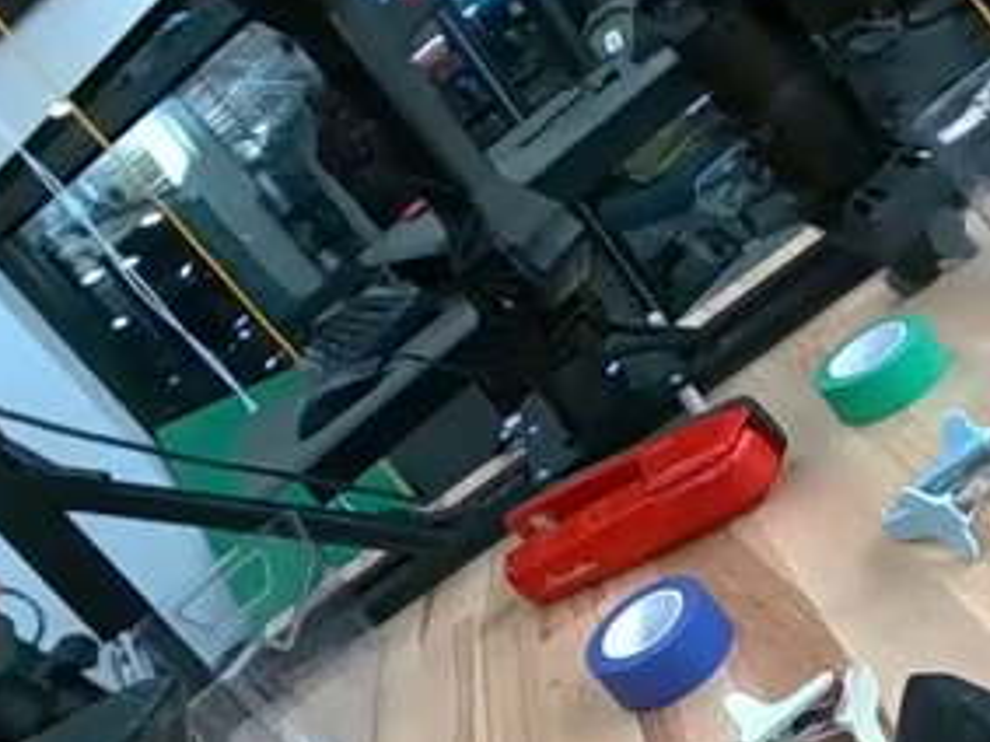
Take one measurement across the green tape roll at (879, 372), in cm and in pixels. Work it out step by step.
True size ≈ 5.9 cm
Edges: (830, 406), (934, 336)
Apparent size = sqrt((934 - 830)^2 + (406 - 336)^2) = 125 px
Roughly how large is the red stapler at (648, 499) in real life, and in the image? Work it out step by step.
True size ≈ 17.0 cm
Edges: (505, 571), (780, 433)
Apparent size = sqrt((780 - 505)^2 + (571 - 433)^2) = 308 px
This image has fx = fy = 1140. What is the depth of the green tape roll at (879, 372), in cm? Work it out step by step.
Depth = focal length * true size / apparent size = 1140 * 5.9 / 125 = 53.8 cm
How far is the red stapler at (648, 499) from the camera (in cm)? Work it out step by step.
Depth = focal length * true size / apparent size = 1140 * 17.0 / 308 = 62.9 cm
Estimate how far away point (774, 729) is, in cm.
38.8
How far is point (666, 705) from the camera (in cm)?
48.3
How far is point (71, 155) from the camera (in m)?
3.51
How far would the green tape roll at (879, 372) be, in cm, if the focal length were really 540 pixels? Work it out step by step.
Depth = focal length * true size / apparent size = 540 * 5.9 / 125 = 25.5 cm
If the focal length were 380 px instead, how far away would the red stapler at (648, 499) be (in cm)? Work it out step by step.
Depth = focal length * true size / apparent size = 380 * 17.0 / 308 = 21.0 cm
